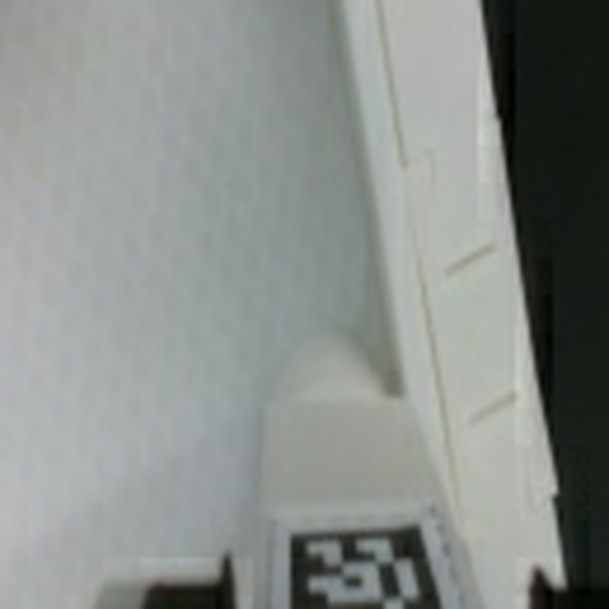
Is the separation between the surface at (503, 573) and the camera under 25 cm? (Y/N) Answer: Y
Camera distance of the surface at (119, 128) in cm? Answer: 17.8
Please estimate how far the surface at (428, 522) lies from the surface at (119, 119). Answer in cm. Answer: 10.5
